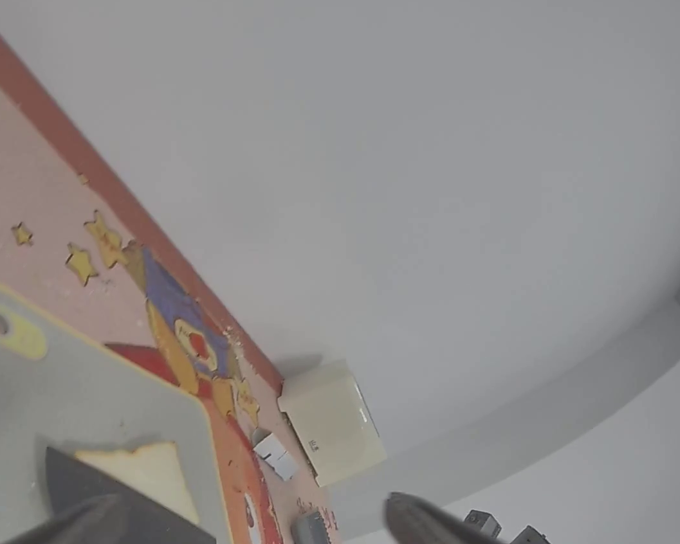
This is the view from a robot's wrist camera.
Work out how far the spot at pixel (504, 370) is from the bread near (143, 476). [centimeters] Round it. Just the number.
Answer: 130
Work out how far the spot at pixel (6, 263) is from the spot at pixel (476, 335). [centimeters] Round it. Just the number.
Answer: 103
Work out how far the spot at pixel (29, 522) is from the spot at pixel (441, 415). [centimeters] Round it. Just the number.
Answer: 135
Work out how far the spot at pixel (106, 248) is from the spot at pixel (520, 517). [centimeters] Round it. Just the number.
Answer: 149
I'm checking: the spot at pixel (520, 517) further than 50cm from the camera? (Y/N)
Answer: Y.
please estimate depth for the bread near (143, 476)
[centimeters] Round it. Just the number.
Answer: 16
